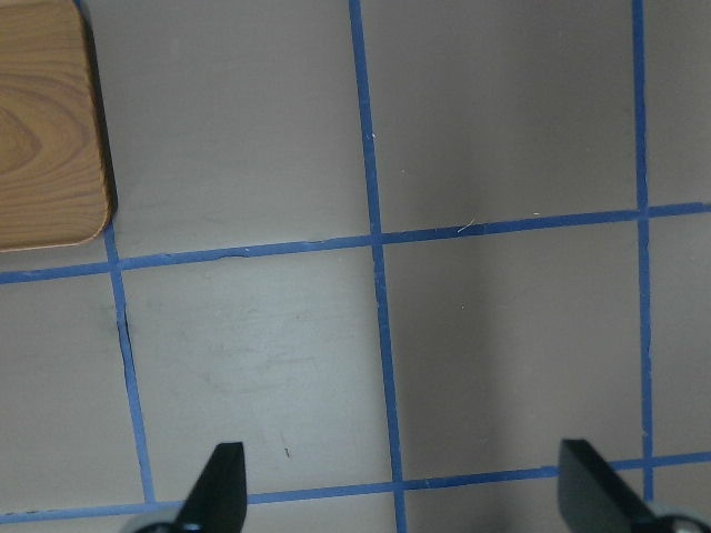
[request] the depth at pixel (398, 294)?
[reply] 47.1 cm
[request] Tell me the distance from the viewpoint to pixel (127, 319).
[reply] 47.5 cm
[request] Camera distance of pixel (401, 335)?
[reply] 47.6 cm
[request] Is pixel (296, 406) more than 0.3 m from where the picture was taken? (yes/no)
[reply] yes
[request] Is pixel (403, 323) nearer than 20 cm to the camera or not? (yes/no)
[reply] no
